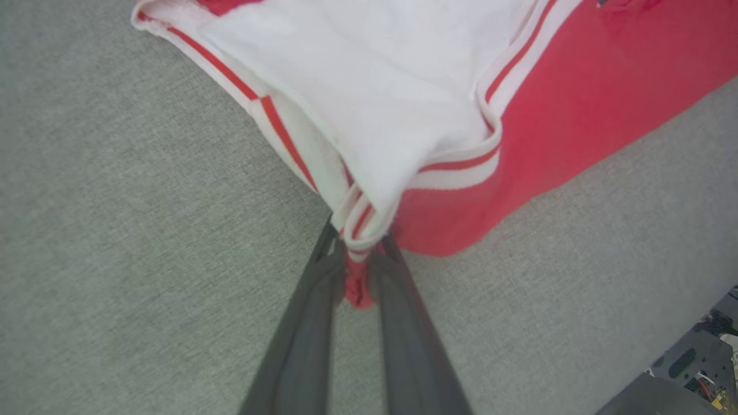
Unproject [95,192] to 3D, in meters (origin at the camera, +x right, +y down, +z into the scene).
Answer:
(-0.118, -0.002, 0.117)

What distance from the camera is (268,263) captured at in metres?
0.123

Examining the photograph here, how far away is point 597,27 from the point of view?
5.25 inches

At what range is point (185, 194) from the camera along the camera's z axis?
12.0 centimetres

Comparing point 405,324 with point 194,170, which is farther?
point 194,170

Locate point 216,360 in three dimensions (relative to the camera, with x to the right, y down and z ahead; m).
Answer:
(-0.067, 0.072, 0.120)

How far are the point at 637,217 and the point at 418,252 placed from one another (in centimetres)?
12.9

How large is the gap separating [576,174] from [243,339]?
17.9 cm

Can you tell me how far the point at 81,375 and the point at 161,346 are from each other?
0.040m

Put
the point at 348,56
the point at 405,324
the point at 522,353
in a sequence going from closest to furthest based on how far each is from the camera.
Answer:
the point at 405,324 < the point at 348,56 < the point at 522,353

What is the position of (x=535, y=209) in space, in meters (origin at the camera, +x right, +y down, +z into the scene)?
(0.084, 0.006, 0.140)

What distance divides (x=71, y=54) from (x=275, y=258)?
132mm

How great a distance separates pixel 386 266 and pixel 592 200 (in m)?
0.134

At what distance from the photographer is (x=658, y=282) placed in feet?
0.520

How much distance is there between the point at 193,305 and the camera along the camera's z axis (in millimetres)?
119

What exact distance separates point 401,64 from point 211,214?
0.339 ft

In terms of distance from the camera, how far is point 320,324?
6.4cm

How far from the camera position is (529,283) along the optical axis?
14.2 cm

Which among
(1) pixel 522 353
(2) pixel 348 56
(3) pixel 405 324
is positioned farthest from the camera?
(1) pixel 522 353

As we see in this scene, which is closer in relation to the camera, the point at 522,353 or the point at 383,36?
the point at 383,36

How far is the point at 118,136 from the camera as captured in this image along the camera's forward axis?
11.9 centimetres

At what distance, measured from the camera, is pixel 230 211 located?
4.79 inches

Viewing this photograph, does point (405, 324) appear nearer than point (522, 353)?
Yes
